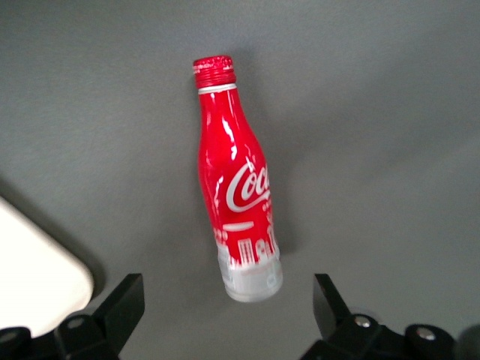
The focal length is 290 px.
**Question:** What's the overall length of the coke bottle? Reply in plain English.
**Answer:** I'd say 6.9 in.

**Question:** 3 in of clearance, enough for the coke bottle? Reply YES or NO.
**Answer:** YES.

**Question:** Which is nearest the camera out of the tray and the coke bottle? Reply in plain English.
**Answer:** Looks like the coke bottle.

